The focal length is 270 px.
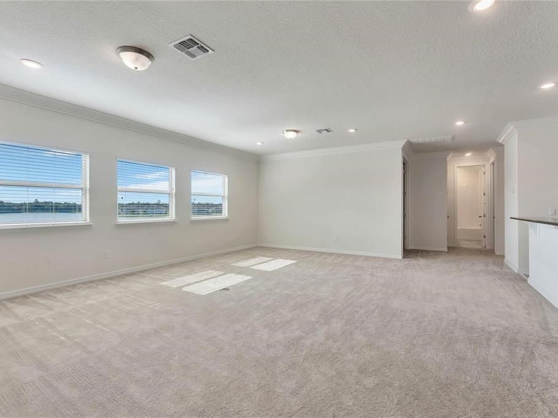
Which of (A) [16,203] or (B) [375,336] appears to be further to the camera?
(A) [16,203]

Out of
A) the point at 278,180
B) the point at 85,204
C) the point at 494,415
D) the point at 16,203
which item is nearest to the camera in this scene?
the point at 494,415

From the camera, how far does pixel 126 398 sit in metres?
1.66

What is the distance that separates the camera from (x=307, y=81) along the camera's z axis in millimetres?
3114

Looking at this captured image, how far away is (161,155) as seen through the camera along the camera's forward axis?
17.5 feet

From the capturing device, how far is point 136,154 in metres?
4.90

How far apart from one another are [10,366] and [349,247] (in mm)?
5931

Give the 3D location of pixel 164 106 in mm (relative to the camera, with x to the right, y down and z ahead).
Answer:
(-1710, -1536, 4027)

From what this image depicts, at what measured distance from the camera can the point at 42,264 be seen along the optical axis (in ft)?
12.4

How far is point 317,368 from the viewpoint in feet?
6.37

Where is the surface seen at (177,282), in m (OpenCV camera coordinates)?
(-1.59, 1.15, 4.19)

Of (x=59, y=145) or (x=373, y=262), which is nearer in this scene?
(x=59, y=145)

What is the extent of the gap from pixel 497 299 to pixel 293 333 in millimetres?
2769

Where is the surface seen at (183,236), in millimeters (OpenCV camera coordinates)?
(-2038, 587, 5752)

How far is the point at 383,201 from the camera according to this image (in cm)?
616

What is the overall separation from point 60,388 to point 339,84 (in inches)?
147

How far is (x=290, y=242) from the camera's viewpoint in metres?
7.47

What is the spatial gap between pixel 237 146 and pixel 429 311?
5.39 m

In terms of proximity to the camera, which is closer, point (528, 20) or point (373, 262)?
point (528, 20)

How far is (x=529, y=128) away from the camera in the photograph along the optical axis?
174 inches

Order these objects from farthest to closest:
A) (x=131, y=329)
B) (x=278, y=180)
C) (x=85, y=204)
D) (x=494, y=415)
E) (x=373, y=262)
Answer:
(x=278, y=180) > (x=373, y=262) > (x=85, y=204) > (x=131, y=329) > (x=494, y=415)

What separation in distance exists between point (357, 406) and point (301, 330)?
1024mm

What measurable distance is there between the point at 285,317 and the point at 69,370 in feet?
5.99
